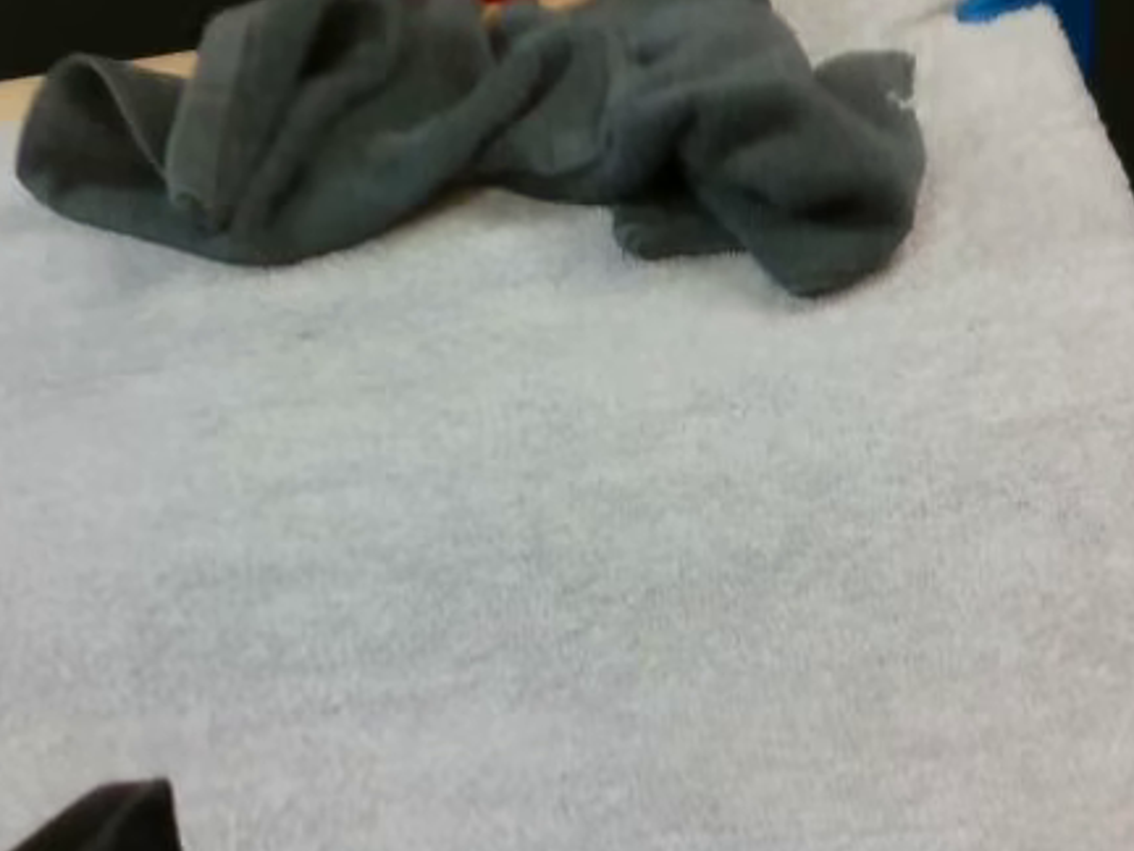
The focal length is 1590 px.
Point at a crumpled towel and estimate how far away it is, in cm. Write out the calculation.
Position in the image: (510, 101)
Opposite edges: (44, 83), (920, 133)
Span in pixels = sqrt((920 - 44)^2 + (133 - 83)^2) = 877 px
Real span ≈ 34.0 cm
Distance = focal length * real span / span in pixels = 1590 * 34.0 / 877 = 61.6 cm
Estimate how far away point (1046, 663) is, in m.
0.43
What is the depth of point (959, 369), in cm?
51.9
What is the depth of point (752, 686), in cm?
44.1
